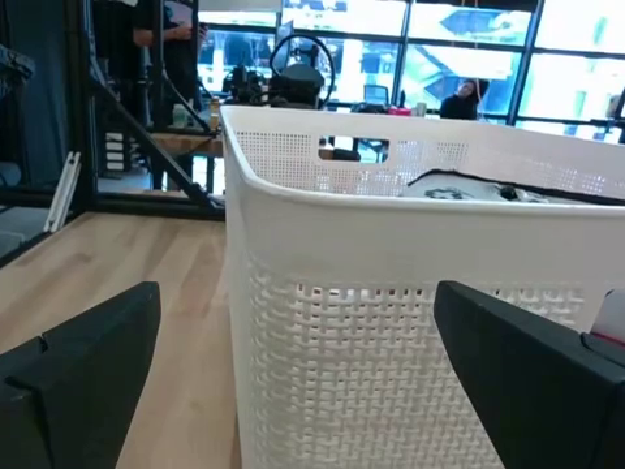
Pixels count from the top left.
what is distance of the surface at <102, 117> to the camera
27.3 in.
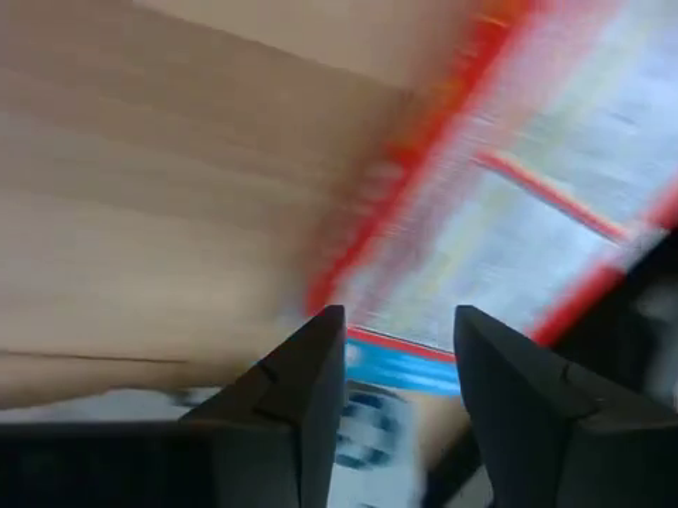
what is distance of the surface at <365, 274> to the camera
5.5 in.
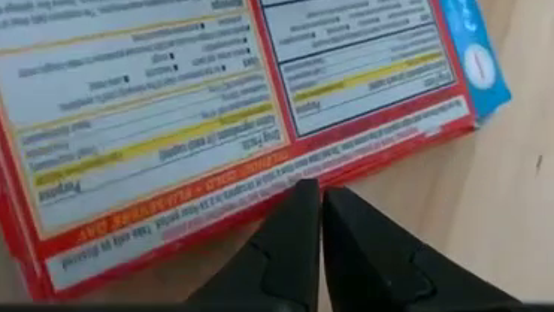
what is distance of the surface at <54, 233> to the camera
3.7 in.
